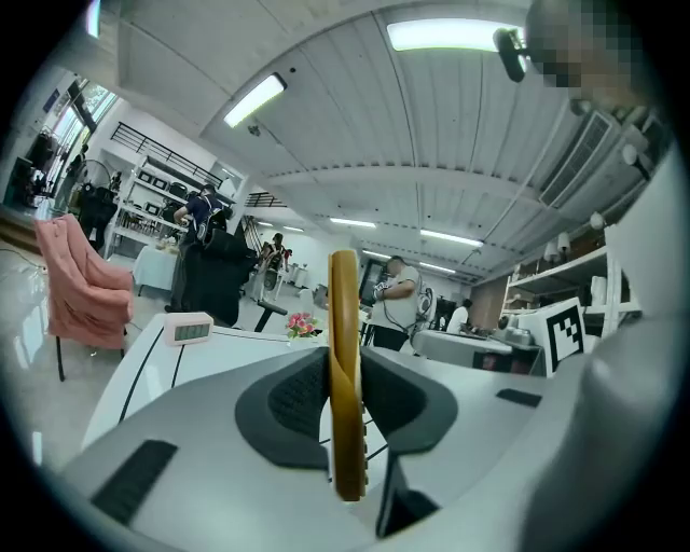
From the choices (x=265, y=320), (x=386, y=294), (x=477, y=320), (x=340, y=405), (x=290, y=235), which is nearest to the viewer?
(x=340, y=405)

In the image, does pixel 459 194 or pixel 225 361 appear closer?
pixel 225 361

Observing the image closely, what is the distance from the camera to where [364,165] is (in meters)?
2.335

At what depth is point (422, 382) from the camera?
6.0cm

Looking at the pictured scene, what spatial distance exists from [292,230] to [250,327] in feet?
12.951

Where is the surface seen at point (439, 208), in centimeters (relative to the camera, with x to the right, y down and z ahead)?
(181.8, -120.5, 270.8)

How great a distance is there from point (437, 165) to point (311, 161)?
6.888 ft

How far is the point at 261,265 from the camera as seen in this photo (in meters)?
3.336

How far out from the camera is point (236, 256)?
40.22 inches

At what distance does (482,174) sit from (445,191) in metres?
0.677

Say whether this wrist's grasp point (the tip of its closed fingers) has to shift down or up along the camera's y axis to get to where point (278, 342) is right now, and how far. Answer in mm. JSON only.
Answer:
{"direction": "down", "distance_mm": 219}

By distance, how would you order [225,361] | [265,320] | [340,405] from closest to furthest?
[340,405]
[225,361]
[265,320]

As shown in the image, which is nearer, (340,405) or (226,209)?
(340,405)

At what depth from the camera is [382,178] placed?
2303mm

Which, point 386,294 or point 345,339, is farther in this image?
point 386,294

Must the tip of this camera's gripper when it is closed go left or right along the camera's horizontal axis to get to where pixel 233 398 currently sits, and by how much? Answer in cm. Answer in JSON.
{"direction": "left", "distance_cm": 4.9}

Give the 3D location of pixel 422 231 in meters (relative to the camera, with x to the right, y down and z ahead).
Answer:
(1.599, -0.831, 3.062)

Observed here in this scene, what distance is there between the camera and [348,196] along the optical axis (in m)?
3.434

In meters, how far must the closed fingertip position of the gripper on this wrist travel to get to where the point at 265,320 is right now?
1.247

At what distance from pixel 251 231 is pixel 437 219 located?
5.695m

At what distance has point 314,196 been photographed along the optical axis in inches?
151.99

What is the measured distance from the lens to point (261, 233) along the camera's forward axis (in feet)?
17.780

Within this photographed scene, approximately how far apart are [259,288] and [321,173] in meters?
2.711

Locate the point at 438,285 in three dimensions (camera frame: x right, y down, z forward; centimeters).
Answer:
(329.0, 45.5, 516.0)

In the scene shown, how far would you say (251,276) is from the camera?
342.1cm

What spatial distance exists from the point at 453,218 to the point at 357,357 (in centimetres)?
364.7

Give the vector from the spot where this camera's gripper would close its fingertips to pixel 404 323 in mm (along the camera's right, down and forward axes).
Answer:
(548, 417, 1271)
